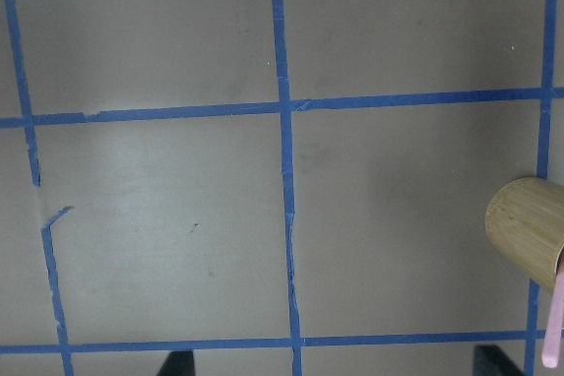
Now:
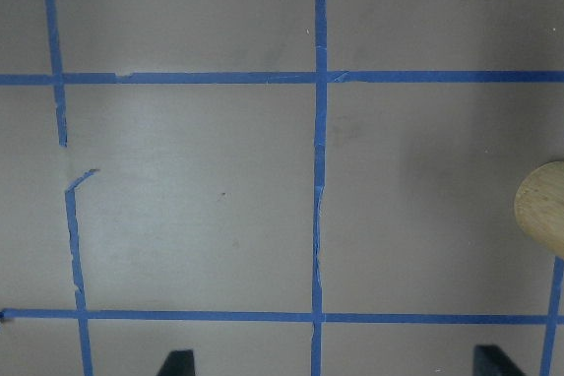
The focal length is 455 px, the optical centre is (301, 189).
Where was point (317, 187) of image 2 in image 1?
[287, 214]
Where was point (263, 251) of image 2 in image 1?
[238, 279]
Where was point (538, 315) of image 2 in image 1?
[517, 330]
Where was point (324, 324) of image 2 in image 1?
[303, 348]
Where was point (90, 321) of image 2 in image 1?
[73, 355]
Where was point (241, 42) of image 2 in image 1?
[204, 77]
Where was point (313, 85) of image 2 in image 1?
[277, 114]
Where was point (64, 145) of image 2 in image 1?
[38, 184]
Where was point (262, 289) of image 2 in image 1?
[240, 317]
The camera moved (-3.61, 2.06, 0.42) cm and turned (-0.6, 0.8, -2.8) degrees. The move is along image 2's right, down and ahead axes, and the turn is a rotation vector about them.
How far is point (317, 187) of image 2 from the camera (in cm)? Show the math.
In image 1: (287, 214)
Lens distortion: small
With the camera's turn undone = (287, 214) rotated by (0.6, -0.8, 2.8) degrees = (280, 208)
Disparity in x = 280 - 317 = -37 px
Pixels from centre = 280 - 301 = -21 px
Depth = (focal length × move right - pixels from centre × move ahead) / disparity = (455 × (-3.61) - (-21) × 0.42) / (-37) = (-1642.55 - (-8.82)) / (-37) = -1633.73 / (-37) = 44.2 cm
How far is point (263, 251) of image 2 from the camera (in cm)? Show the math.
In image 1: (238, 279)
Lens distortion: small
With the camera's turn undone = (238, 279) rotated by (0.6, -0.8, 2.8) degrees = (227, 271)
Disparity in x = 227 - 263 = -36 px
Pixels from centre = 227 - 301 = -74 px
Depth = (focal length × move right - pixels from centre × move ahead) / disparity = (455 × (-3.61) - (-74) × 0.42) / (-36) = (-1642.55 - (-31.08)) / (-36) = -1611.47 / (-36) = 44.8 cm
